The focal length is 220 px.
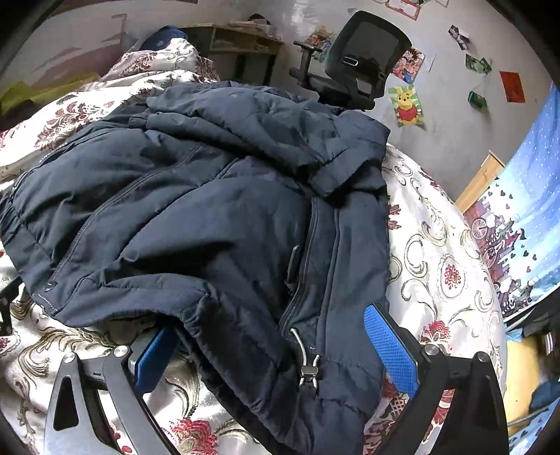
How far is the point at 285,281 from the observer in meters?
0.181

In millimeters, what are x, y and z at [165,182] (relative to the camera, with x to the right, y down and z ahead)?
(-119, -66, 202)

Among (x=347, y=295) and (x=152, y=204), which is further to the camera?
(x=347, y=295)

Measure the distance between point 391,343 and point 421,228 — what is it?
29.2cm

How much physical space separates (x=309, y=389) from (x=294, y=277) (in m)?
0.097

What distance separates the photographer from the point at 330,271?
21.4 cm

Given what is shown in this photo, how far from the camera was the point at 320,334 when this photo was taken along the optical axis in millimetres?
173

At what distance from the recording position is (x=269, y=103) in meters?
0.287

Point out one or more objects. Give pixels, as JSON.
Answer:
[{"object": "cord toggle", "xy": [308, 371]}, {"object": "black office chair", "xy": [364, 59]}]

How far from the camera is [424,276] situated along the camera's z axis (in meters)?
0.251

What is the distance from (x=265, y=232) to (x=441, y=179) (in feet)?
7.480

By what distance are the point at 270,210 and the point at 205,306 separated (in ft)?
0.402

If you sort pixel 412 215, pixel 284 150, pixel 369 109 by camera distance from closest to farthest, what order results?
pixel 284 150, pixel 412 215, pixel 369 109

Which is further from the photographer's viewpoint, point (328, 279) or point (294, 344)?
point (328, 279)

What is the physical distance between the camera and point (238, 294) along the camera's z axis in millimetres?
157

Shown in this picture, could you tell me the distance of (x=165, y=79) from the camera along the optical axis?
0.398 m

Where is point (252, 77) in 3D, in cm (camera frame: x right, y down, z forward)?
(-22.1, -155.3, 157.1)

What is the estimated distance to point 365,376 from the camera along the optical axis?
0.451 ft
